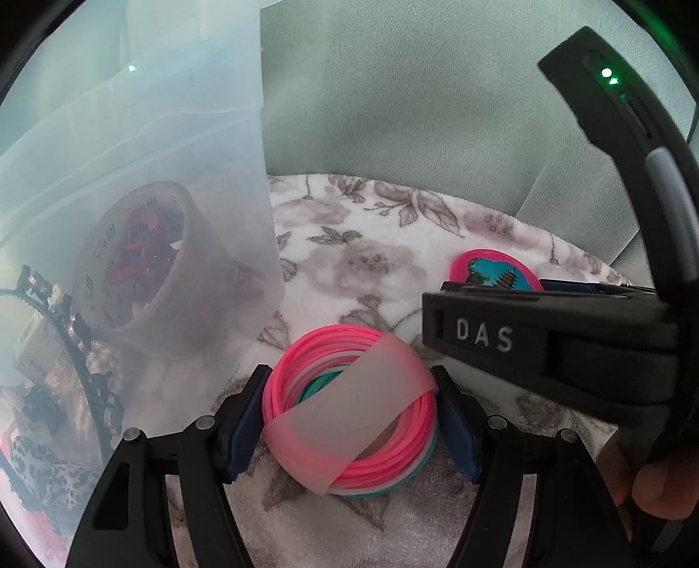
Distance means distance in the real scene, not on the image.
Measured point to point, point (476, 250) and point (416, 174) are 0.082 m apart.
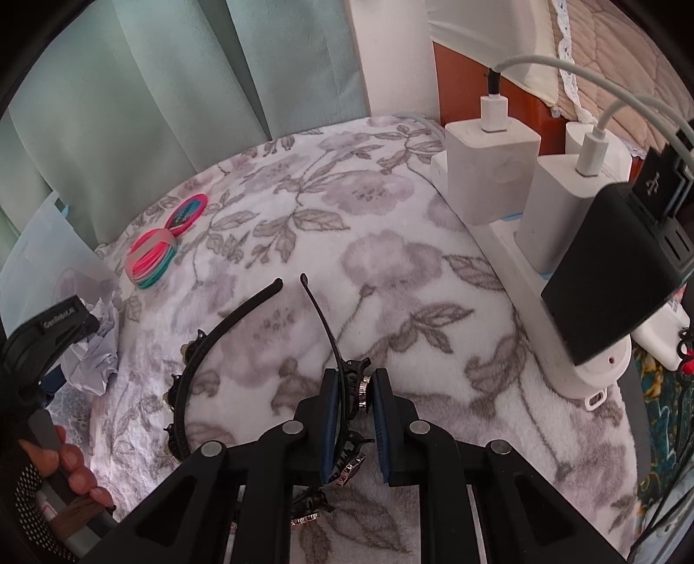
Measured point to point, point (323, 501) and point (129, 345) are 0.225 m apart.
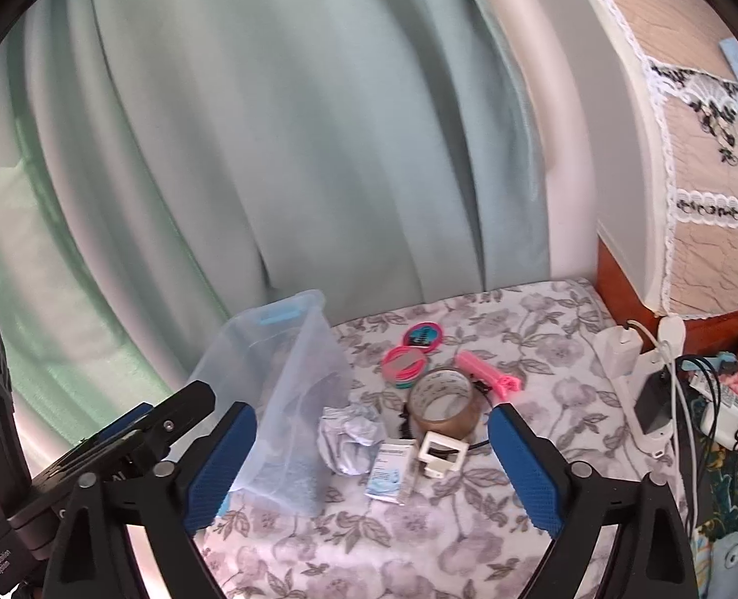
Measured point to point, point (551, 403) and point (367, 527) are 0.273 m apart.
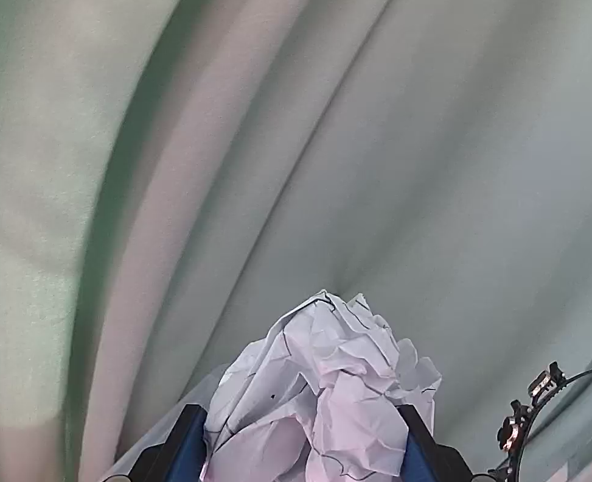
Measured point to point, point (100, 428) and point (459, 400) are 0.444 m apart.
